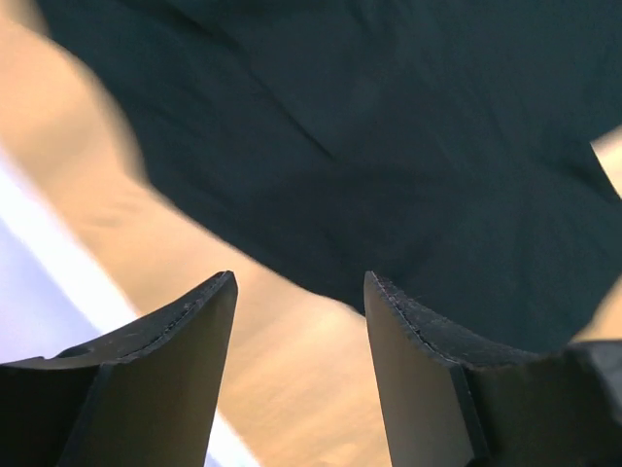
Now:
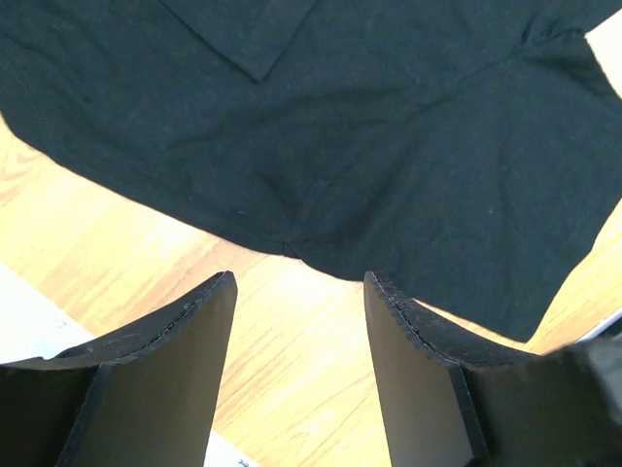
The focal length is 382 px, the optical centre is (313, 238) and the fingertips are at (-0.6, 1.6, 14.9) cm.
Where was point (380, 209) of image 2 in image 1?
[417, 268]
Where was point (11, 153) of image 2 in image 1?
[118, 188]
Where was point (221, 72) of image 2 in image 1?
[305, 147]
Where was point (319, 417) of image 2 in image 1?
[338, 448]
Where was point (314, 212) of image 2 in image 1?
[360, 264]
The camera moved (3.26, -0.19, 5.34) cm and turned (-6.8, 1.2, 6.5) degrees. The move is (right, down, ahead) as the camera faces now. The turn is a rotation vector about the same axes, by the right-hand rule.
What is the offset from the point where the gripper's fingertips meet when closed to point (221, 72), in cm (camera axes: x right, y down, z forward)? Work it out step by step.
Same point in image 1: (305, 147)
Lens distortion: small
Corrected for the turn = (305, 147) rotated by (6.8, -1.2, -6.5) degrees = (283, 99)
Parallax in x = 283 - 221 = 62 px
Pixels from centre = 283 - 313 = -30 px
Depth = (focal length · move right - pixels from centre · move ahead) / parallax = (382 · 3.26 - (-30) · 5.34) / 62 = (1245.32 - (-160.2)) / 62 = 1405.52 / 62 = 22.7 cm
Right of the camera ≈ -5.6 cm
Down from the camera ≈ -10.0 cm
From the fingertips = (right, down, depth) - fingertips = (-5.6, -10.0, 22.7) - (-0.6, 1.6, 14.9) = (-5.0, -11.6, 7.8) cm
Would the fingertips close on that exact spot? no
